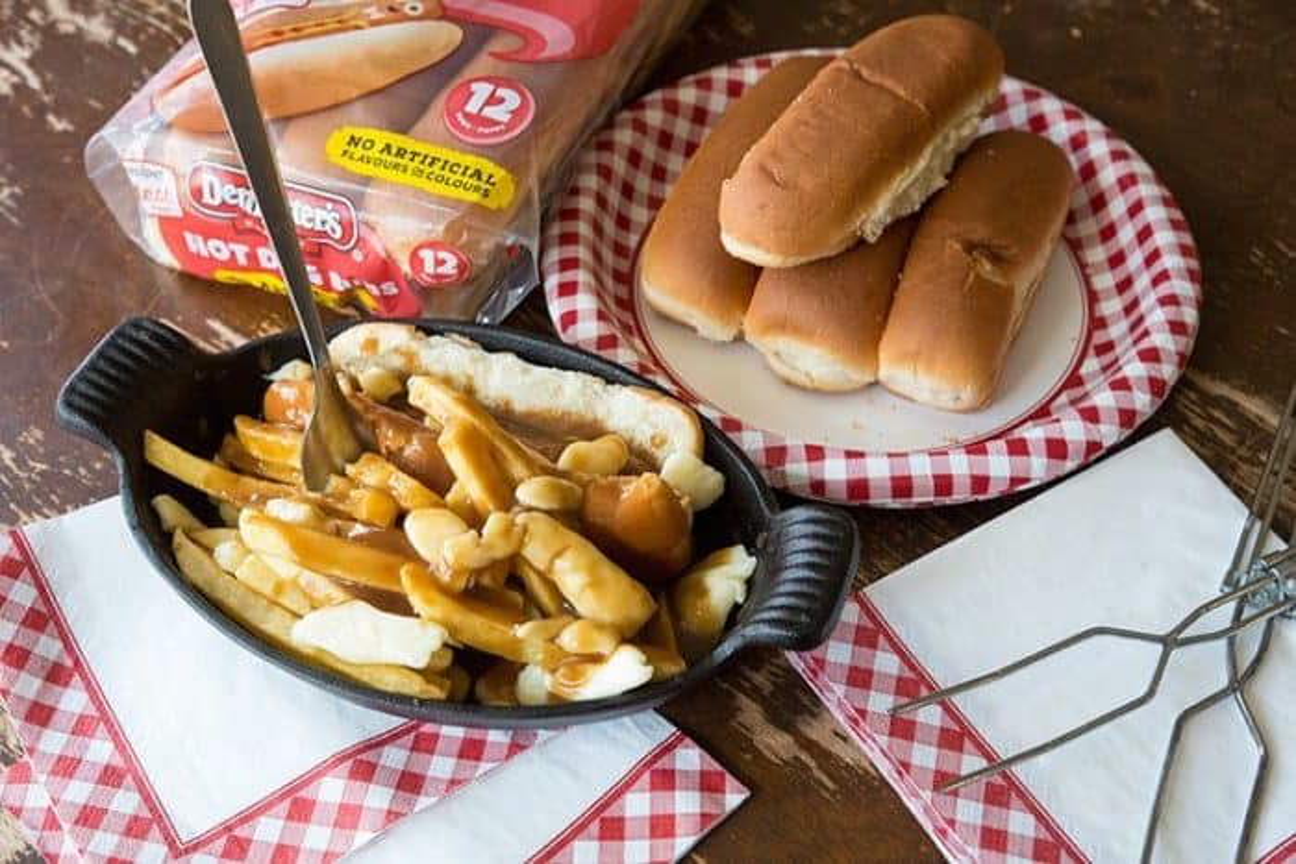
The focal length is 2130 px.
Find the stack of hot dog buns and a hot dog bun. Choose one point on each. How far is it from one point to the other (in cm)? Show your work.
Stack of hot dog buns: pixel (847, 226), depth ≈ 83.0 cm
Hot dog bun: pixel (526, 391), depth ≈ 75.4 cm
Difference in the image plane ≈ 13.7 cm
Depth difference = 83.0 − 75.4 = 7.6 cm
Distance = √(difference in the image plane² + depth difference²) = √(13.7² + 7.6²) = 15.7 cm
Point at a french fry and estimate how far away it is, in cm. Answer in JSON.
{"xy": [284, 620], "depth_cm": 68.9}
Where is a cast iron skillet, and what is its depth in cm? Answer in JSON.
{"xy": [236, 385], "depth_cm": 75.9}
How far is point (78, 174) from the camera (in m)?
0.908
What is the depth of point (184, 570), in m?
0.701
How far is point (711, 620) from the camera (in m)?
0.706
